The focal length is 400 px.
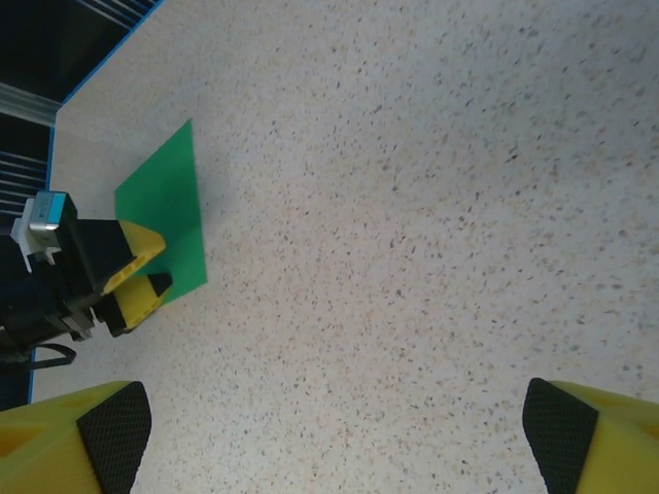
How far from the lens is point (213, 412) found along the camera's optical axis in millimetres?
358

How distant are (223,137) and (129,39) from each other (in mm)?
331

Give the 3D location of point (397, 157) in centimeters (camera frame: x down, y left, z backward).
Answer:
(-6.2, -4.4, -26.6)

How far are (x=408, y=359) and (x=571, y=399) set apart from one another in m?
0.17

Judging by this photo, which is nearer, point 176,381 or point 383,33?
point 383,33

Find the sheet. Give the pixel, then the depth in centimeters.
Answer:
[165, 212], 45.5 centimeters

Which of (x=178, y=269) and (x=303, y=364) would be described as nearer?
(x=303, y=364)

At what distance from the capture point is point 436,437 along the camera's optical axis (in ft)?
0.75

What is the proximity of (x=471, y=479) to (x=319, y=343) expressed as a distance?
0.414 ft

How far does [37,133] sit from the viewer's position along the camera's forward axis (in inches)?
30.66

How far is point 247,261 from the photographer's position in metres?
0.35

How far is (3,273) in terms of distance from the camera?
331 mm

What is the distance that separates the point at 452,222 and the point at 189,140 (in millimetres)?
319

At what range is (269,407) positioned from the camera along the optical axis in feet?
1.03

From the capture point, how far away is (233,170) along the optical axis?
38.1cm

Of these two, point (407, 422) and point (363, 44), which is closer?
point (407, 422)

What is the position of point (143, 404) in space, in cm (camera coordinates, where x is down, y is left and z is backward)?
(3.5, 4.3, -9.1)

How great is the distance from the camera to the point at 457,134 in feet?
0.79
